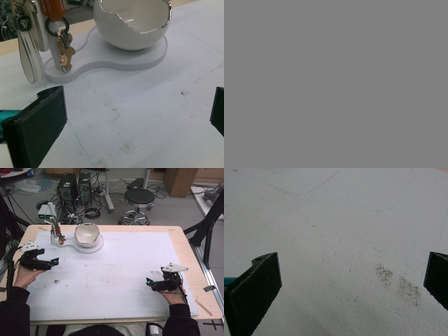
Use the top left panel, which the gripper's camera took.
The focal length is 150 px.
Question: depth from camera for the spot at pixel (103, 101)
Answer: 22.6 centimeters, roughly.

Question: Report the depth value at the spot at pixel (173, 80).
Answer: Depth: 25.6 centimeters.

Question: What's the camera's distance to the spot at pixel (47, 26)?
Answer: That's 18.2 centimeters.

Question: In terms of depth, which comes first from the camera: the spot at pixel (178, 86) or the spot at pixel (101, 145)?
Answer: I'd say the spot at pixel (101, 145).

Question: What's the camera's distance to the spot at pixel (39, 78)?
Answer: That's 21.6 centimeters.

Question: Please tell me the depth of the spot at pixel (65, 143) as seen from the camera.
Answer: Roughly 18.5 centimeters from the viewpoint.

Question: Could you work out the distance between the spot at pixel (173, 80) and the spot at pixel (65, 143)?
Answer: About 19.4 centimeters, straight-line.

